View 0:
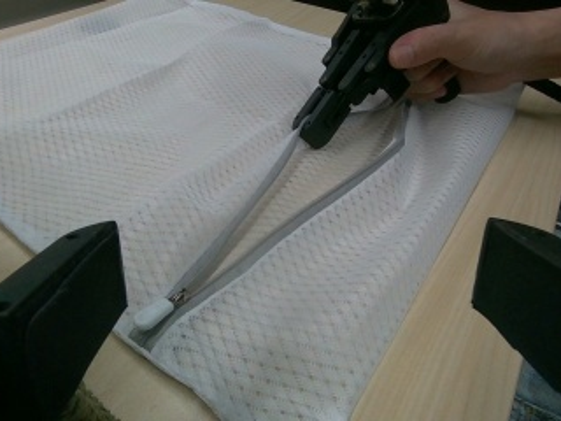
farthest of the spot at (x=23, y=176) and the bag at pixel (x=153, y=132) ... the bag at pixel (x=153, y=132)
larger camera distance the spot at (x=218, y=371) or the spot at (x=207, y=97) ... the spot at (x=207, y=97)
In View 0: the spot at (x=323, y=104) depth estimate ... 27.7 cm
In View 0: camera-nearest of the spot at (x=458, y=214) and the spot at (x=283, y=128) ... the spot at (x=458, y=214)
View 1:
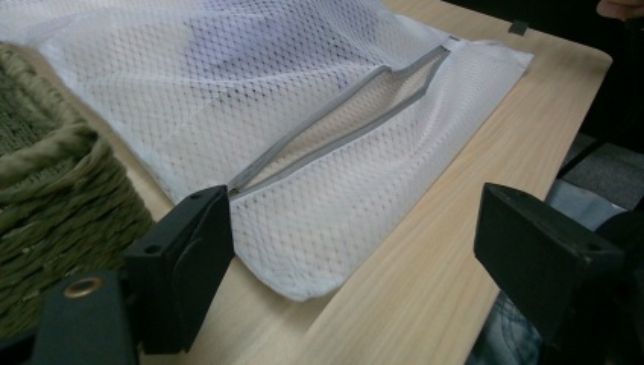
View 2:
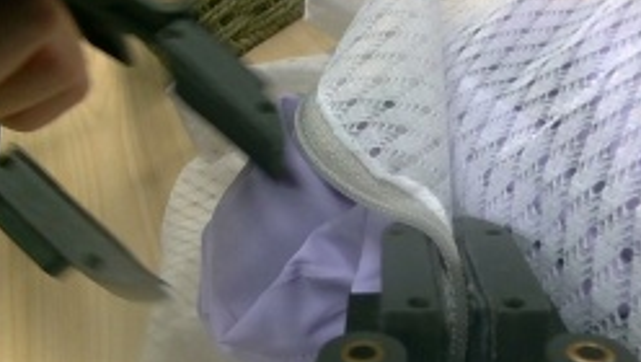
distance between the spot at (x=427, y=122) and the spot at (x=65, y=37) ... 12.6 cm
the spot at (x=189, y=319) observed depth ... 19.7 cm
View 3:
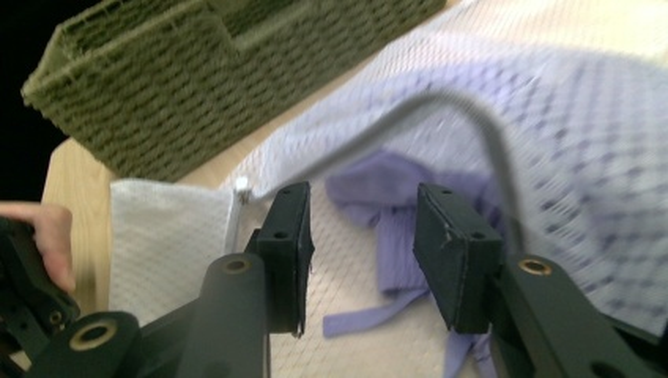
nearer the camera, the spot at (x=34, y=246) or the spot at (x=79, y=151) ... the spot at (x=34, y=246)
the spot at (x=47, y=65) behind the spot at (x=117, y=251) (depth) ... 4.2 cm
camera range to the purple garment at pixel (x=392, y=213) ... 21.0 cm
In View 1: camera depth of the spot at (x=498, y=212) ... 8.9 cm
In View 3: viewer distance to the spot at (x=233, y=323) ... 5.4 cm
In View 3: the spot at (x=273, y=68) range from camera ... 31.7 cm
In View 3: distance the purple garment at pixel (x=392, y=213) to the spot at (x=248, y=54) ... 19.7 cm
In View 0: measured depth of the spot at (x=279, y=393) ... 16.6 cm
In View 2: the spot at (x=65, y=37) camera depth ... 18.5 cm
